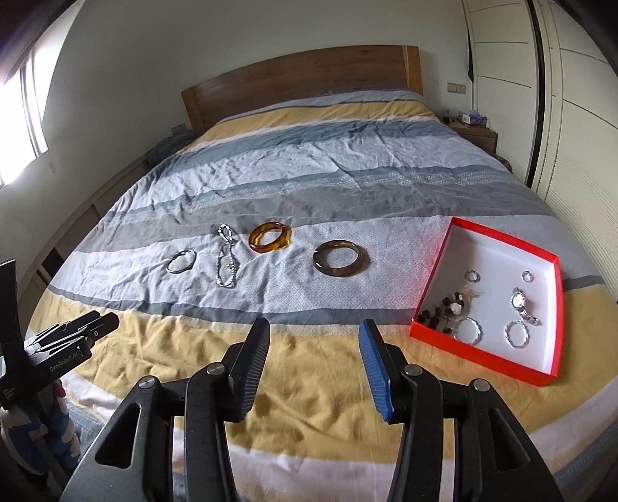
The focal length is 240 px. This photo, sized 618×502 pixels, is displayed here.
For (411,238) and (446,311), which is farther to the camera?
(411,238)

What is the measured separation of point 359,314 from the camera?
0.289 m

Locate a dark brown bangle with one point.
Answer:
[319,259]

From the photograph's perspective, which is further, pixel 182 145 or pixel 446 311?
pixel 182 145

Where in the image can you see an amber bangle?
(267,249)

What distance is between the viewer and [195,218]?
1.811 feet

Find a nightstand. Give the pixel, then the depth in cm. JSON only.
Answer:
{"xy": [477, 135], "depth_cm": 118.0}

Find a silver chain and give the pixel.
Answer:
[226,255]

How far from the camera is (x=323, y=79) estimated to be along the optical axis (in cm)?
131.8

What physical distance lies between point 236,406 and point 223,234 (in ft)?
1.484

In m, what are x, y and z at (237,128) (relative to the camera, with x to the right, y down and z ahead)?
(-0.472, -0.823, 1.240)

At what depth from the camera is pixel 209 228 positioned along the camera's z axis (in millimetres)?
496

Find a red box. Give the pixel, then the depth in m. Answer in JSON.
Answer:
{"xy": [483, 359], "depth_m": 0.195}

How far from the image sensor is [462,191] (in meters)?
0.446

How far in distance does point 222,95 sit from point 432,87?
64.02 inches

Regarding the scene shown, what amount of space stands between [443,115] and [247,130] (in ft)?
4.726

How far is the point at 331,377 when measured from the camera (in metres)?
0.235

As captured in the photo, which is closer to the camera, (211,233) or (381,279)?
(381,279)

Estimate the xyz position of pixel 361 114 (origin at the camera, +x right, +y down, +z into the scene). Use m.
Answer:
(0.261, -0.820, 1.118)

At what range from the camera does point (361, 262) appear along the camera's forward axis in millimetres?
348

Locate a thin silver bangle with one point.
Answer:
[193, 257]

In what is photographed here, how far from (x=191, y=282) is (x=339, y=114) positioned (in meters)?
1.203

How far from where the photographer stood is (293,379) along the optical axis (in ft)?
0.794
